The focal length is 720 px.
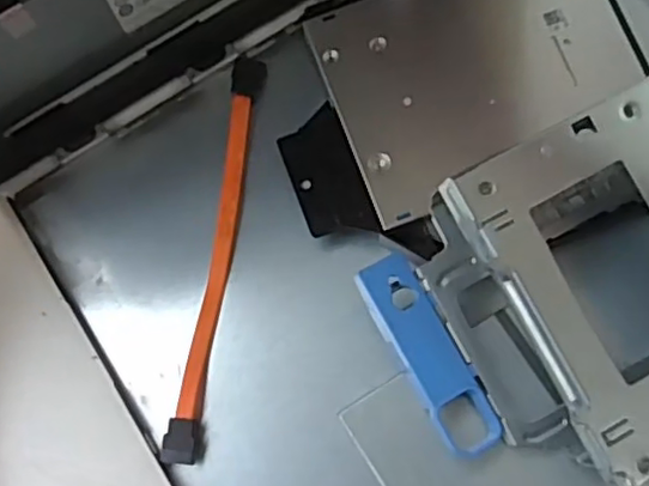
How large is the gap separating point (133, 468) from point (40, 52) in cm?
17.6

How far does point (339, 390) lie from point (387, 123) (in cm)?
11.7

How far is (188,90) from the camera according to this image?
1.125 ft

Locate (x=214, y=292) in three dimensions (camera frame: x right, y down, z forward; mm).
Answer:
(-48, 22, 316)

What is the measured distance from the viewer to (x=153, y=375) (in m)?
0.307

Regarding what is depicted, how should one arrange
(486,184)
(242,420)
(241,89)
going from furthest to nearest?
(241,89)
(242,420)
(486,184)

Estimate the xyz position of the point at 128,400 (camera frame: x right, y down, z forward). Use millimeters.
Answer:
(-84, 68, 304)

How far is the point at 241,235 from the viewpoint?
0.323 meters

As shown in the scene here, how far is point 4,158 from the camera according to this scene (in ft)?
1.071

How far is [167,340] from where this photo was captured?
310 millimetres

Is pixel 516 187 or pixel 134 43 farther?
pixel 134 43

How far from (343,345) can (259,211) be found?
7.1 centimetres

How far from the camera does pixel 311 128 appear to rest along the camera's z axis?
0.321m

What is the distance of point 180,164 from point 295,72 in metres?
0.068

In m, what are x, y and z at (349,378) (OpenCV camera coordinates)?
(0.010, 0.059, 0.306)

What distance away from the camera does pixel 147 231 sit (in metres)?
0.330

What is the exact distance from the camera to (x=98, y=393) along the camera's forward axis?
30.2 centimetres

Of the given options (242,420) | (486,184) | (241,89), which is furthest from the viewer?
(241,89)

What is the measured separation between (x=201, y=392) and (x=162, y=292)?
0.049m

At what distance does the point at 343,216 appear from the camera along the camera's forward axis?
1.017 ft

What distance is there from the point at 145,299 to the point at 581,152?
189 millimetres

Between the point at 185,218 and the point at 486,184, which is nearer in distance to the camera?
the point at 486,184
